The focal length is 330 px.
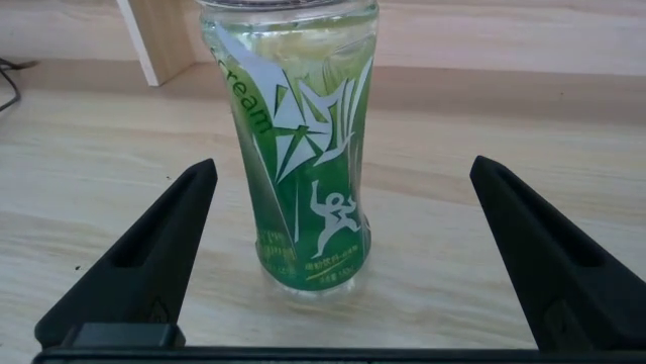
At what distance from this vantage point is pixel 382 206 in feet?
0.858

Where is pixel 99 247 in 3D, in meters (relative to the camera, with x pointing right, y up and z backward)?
(-0.169, -0.049, -0.248)

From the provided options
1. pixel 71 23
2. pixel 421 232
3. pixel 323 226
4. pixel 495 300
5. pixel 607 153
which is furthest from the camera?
pixel 71 23

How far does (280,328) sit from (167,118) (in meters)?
0.316

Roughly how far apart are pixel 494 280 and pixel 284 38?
0.626 ft

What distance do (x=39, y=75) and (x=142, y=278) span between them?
0.704m

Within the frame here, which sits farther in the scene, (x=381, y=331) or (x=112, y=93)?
(x=112, y=93)

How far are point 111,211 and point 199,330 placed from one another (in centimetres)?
15.0

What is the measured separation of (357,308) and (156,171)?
0.236 metres

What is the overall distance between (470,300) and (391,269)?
50 mm

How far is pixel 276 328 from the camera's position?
19.2 centimetres

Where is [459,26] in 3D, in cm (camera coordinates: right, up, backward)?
(17.7, 19.9, -42.1)

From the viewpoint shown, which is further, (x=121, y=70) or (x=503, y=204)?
(x=121, y=70)

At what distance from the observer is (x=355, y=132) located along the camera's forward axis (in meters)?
0.133

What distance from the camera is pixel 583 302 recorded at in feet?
0.224

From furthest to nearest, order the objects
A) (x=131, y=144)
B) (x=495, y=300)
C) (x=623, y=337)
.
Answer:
(x=131, y=144), (x=495, y=300), (x=623, y=337)

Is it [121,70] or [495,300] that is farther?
[121,70]

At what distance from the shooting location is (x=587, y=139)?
1.029 feet

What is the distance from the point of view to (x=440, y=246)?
8.96 inches

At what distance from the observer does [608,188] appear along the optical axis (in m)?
0.262

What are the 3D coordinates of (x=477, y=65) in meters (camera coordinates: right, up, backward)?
(0.211, 0.158, -0.444)

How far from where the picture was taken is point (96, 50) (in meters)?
0.604

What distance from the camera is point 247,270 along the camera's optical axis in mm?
225
